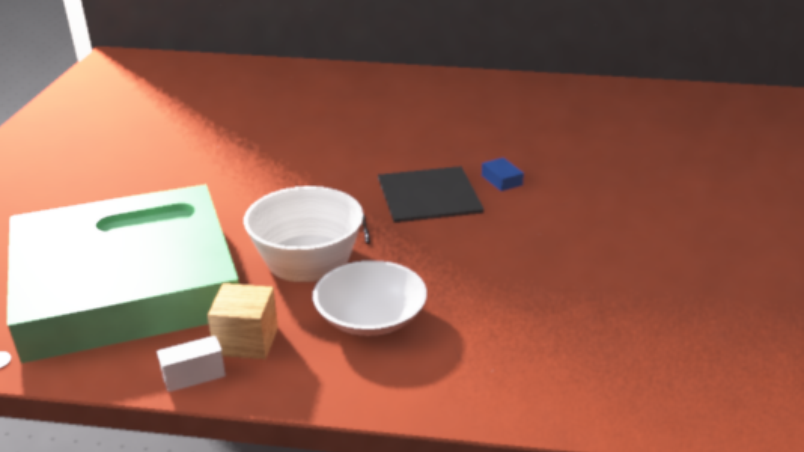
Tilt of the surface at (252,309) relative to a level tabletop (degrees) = 1°
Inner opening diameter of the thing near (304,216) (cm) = 11 cm
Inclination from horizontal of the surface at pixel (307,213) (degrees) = 71°
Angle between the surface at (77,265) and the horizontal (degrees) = 0°
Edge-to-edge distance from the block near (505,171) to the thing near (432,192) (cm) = 2 cm
